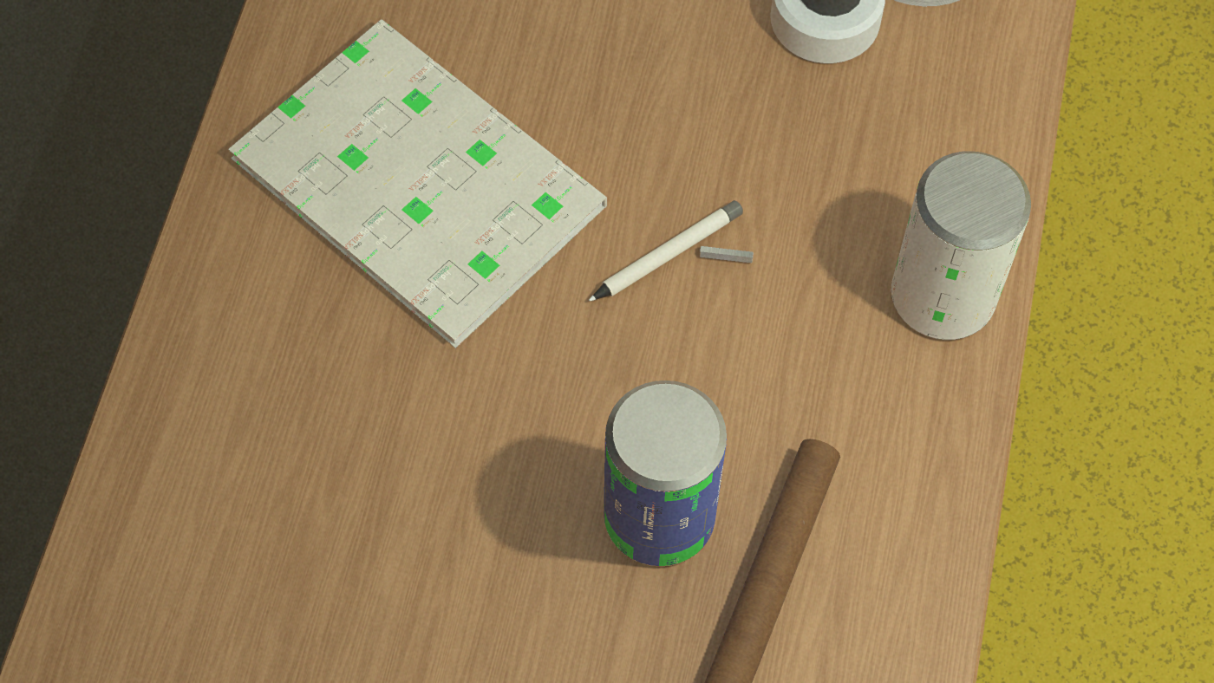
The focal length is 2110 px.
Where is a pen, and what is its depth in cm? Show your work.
Position in the image: (669, 250)
Edges: (589, 300), (740, 205)
Size in pixels = sqrt((740 - 589)^2 + (300 - 205)^2) = 178 px
True size: about 11.5 cm
Depth = focal length * true size / size in pixels = 2110 * 11.5 / 178 = 136.3 cm
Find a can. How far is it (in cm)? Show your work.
Position in the image: (959, 244)
Edges: (906, 230), (1012, 260)
Size in pixels = sqrt((1012 - 906)^2 + (260 - 230)^2) = 110 px
True size: about 6.3 cm
Depth = focal length * true size / size in pixels = 2110 * 6.3 / 110 = 120.8 cm
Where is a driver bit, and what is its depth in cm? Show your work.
Position in the image: (726, 254)
Edges: (700, 251), (751, 257)
Size in pixels = sqrt((751 - 700)^2 + (257 - 251)^2) = 51 px
True size: about 3.3 cm
Depth = focal length * true size / size in pixels = 2110 * 3.3 / 51 = 136.5 cm
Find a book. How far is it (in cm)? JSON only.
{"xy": [418, 181], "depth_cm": 134.2}
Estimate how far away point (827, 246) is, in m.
1.337
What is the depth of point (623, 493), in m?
1.160
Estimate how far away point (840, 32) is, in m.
1.370
